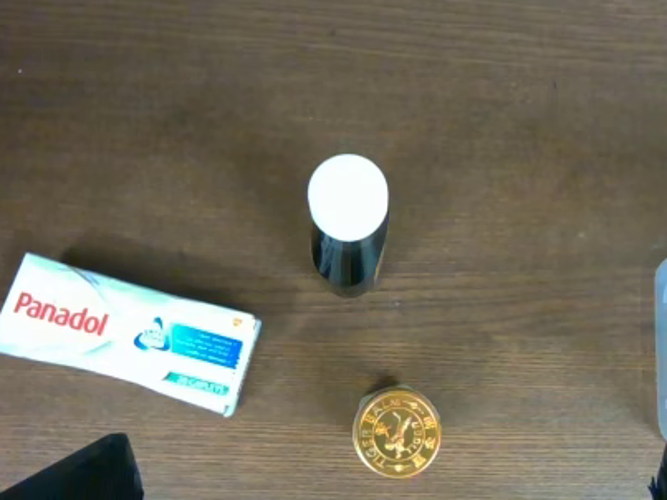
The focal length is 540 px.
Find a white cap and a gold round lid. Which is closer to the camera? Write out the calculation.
White cap: at (348, 184), depth ≈ 20.1 cm
Gold round lid: at (396, 421), depth ≈ 24.3 cm
Comparison: 20.1 < 24.3
Answer: white cap
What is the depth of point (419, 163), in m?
0.323
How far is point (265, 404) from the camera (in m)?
0.290
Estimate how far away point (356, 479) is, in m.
0.286
